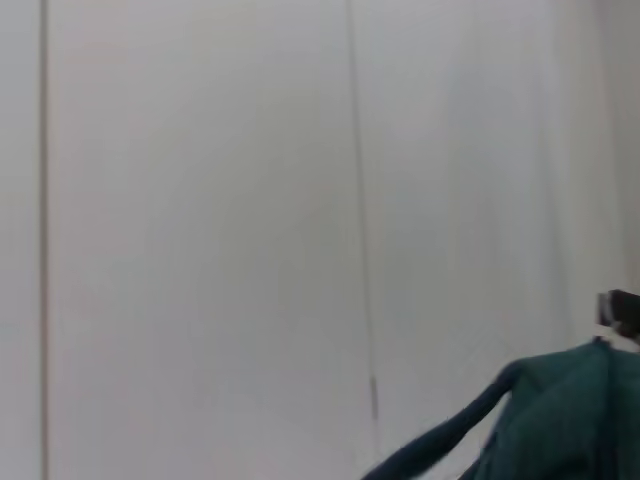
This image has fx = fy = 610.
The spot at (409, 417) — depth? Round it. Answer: That's 73 cm.
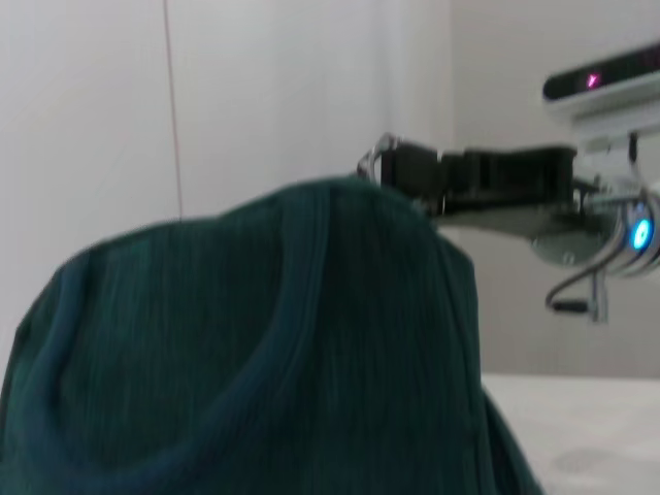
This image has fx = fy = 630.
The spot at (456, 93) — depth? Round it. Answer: That's 160 cm.
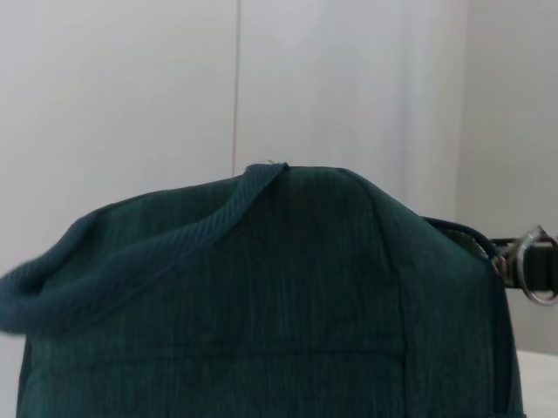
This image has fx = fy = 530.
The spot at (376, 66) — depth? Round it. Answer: That's 101 cm.
